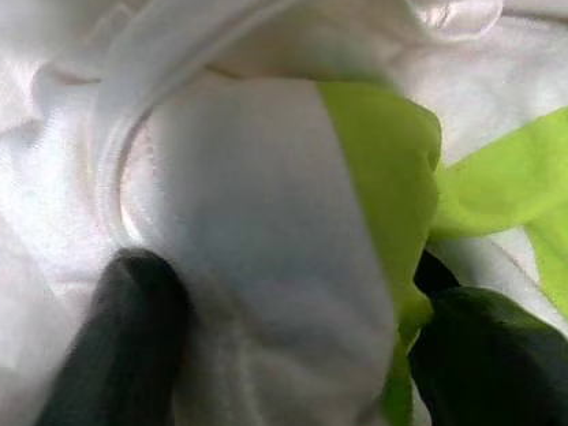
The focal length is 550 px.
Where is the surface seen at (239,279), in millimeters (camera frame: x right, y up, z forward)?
(-7, -10, 85)

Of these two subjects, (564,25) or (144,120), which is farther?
(564,25)

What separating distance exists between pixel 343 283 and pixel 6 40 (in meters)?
0.081

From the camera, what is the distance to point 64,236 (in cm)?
9.8

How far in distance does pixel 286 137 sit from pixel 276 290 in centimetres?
2.3

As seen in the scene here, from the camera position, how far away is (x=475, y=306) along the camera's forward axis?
3.21 inches

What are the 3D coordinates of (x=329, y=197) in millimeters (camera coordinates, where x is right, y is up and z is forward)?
(7, 2, 83)

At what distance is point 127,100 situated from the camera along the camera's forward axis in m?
0.089

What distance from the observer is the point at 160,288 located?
0.275 feet

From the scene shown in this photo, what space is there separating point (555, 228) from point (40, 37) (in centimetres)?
12.3

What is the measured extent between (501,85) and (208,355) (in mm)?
93

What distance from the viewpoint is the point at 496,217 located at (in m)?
0.129

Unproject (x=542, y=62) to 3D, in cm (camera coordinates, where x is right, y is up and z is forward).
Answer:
(6.1, 3.5, 13.5)

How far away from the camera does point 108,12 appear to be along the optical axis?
10.5 cm

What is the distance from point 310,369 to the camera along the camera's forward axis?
0.267 feet

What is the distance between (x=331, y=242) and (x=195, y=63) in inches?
1.40

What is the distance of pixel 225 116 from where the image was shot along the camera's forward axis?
8.6 centimetres

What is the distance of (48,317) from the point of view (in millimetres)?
101

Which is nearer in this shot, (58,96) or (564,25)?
(58,96)

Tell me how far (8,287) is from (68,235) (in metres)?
0.016
